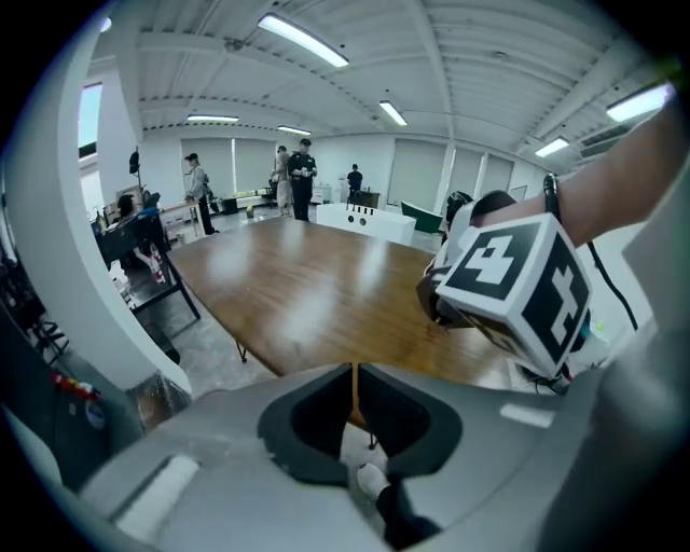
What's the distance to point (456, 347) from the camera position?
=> about 0.232 m
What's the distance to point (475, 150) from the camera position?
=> about 2.840 m
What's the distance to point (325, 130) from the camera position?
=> about 4.036 m
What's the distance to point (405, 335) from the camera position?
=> about 0.248 m
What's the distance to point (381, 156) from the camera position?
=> about 4.136 m
